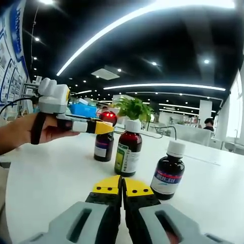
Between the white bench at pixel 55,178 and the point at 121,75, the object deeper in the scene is the point at 121,75.
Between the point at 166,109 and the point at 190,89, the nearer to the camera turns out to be the point at 190,89.
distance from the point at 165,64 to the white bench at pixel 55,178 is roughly 3.58 m
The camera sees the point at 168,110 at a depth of 4.85 m.
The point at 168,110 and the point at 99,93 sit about 3.59 m from each other.
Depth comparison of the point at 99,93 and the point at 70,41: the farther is the point at 99,93.
